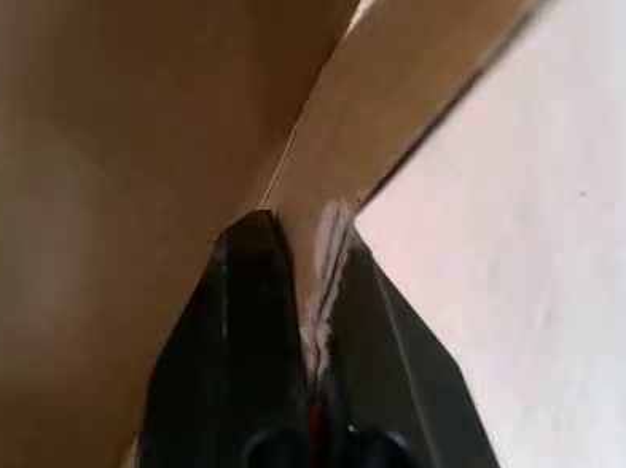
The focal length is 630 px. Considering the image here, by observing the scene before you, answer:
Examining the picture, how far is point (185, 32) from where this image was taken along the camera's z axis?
0.100 m

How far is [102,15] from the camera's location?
0.096 meters

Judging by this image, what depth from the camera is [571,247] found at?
0.150m

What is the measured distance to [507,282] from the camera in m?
0.153

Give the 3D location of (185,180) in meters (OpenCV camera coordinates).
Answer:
(-0.023, -0.009, 0.110)

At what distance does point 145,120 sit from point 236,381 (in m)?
0.057

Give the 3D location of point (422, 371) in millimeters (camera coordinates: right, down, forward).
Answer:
(11, 14, 67)

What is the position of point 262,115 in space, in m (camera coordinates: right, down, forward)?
(-0.009, -0.021, 0.109)

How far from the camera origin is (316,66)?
0.353 ft

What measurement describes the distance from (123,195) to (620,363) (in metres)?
0.121

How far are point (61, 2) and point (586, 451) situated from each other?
0.153 m

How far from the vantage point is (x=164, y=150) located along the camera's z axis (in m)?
0.107

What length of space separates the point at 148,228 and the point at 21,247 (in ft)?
0.074

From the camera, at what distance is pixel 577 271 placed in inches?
5.96

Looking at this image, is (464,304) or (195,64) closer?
(195,64)

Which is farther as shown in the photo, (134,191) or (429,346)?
(134,191)

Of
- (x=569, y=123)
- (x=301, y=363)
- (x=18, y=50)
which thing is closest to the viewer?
(x=301, y=363)

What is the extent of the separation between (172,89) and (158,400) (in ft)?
0.189

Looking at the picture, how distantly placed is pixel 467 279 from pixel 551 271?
1.9cm

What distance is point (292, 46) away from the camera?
0.344 ft

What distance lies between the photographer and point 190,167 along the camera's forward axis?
109 millimetres

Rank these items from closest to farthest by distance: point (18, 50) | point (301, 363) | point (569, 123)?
point (301, 363)
point (18, 50)
point (569, 123)

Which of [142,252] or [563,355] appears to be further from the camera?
[563,355]
